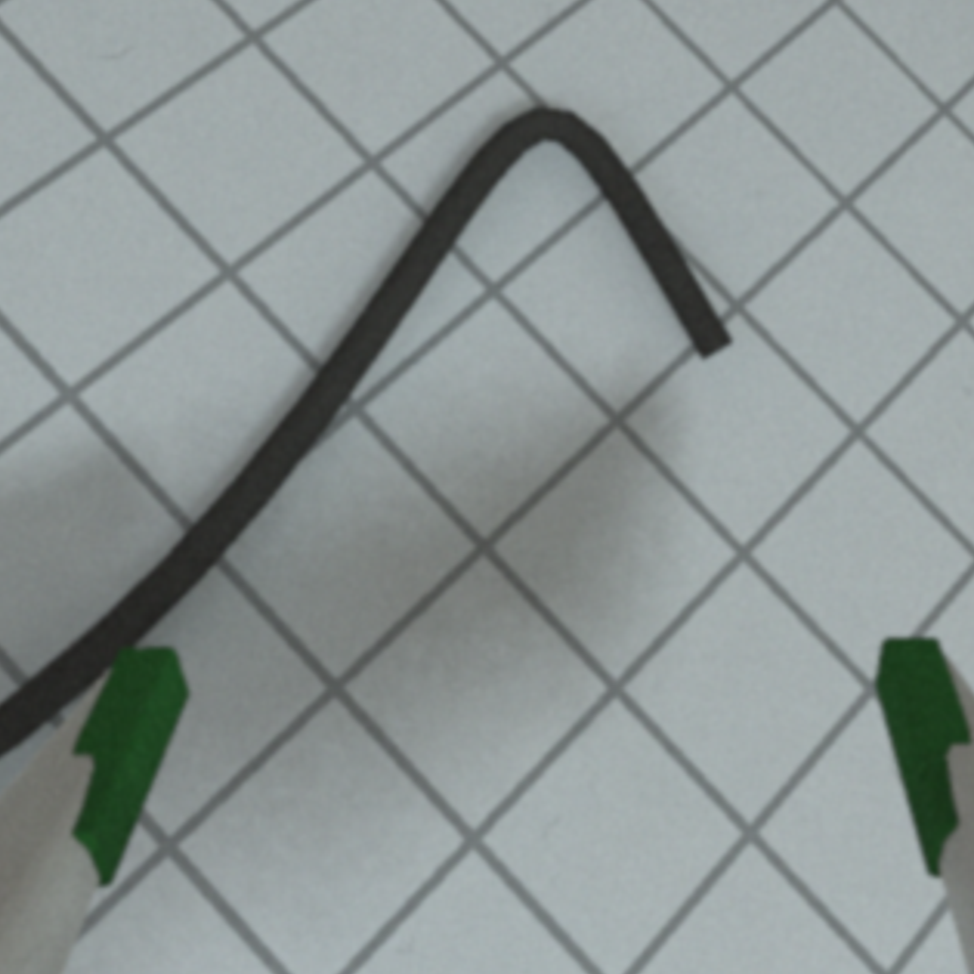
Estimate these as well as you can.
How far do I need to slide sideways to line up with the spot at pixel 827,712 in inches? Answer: 1.9 to the right
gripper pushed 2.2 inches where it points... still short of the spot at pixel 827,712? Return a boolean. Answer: False
